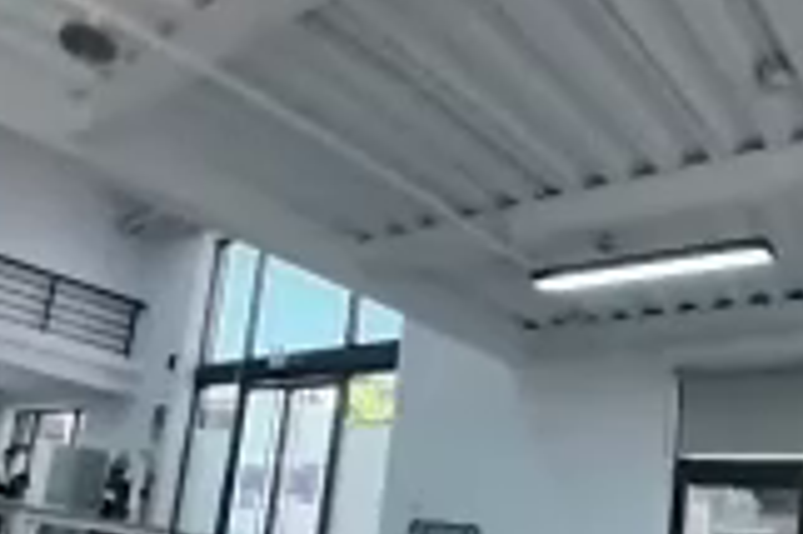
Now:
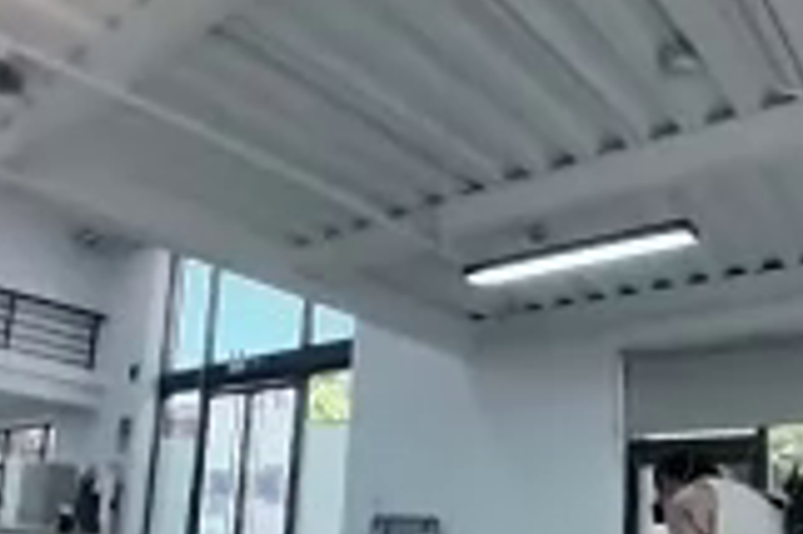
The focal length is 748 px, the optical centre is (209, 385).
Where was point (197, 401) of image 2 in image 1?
[233, 394]
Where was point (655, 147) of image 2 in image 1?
[739, 162]
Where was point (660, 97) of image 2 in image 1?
[751, 112]
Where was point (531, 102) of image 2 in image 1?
[621, 108]
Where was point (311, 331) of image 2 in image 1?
[356, 330]
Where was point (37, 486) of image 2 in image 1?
[66, 470]
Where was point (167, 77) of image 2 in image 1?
[254, 58]
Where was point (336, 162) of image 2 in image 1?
[412, 158]
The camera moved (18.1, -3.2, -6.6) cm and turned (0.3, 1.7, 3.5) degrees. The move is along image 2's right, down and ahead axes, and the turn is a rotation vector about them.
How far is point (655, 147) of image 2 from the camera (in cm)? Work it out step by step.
Match in image 1: (739, 162)
Lens distortion: too large to triangulate
Depth ≈ 286.7 cm
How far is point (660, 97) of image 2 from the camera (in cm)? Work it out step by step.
Match in image 1: (751, 112)
Lens distortion: too large to triangulate
Depth ≈ 259.5 cm
